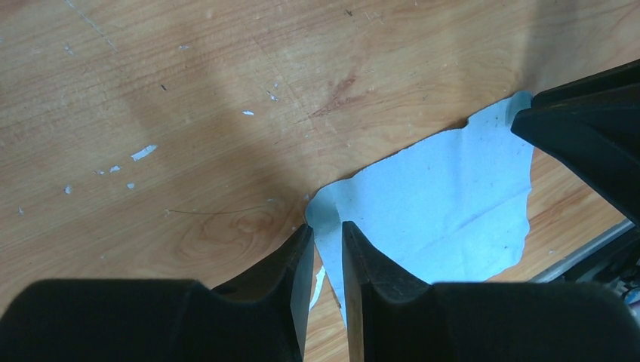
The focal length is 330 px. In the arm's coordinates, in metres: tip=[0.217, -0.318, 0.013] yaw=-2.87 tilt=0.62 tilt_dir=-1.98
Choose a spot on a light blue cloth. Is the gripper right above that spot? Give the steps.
Light blue cloth: at (434, 203)
Going straight down, the gripper lands at: (320, 220)
Error right in the picture ≈ 0.067 m
Error up in the picture ≈ -0.003 m
Picture right, in the arm's axes = (cos(yaw), sin(yaw)) = (cos(-2.87), sin(-2.87)) = (-0.963, -0.268)
Picture up, in the arm's axes = (-sin(yaw), cos(yaw)) = (0.268, -0.963)
Move = error right × picture right + error up × picture up = 0.067 × (-0.963, -0.268) + (-0.003) × (0.268, -0.963) = (-0.065, -0.015) m
New position = tip + move = (0.217, -0.318) + (-0.065, -0.015) = (0.152, -0.333) m
Distance to move = √((-0.065)² + (-0.015)²) = 0.067 m
Lined up (within 0.02 m)? 0.067 ≥ 0.02, so no
